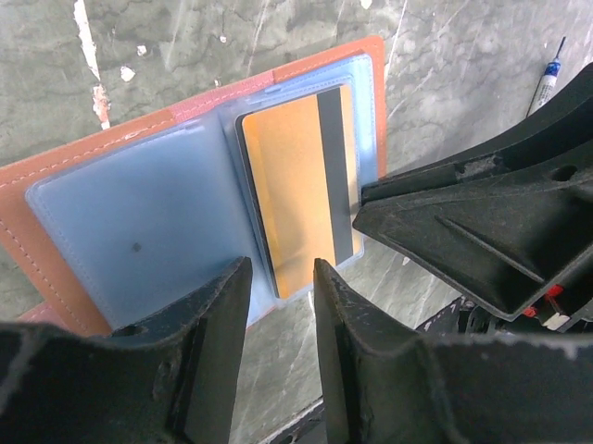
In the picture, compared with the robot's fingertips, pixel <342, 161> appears higher.
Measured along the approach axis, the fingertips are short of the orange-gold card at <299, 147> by 3.6 cm.
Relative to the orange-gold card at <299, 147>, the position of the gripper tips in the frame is lower.
